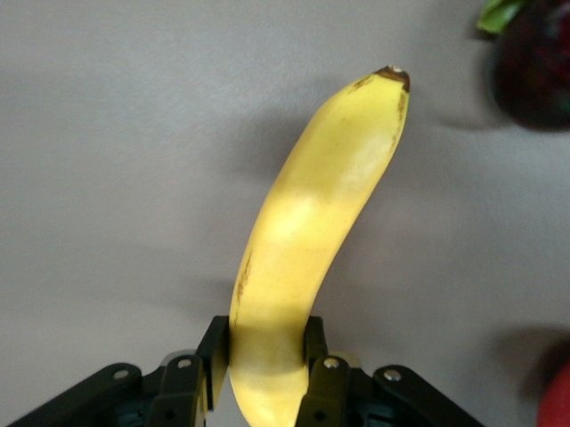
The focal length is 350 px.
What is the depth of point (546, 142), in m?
0.165
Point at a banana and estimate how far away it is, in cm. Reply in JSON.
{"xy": [339, 159], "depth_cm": 12.8}
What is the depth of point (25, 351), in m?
0.224
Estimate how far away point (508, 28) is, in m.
0.128
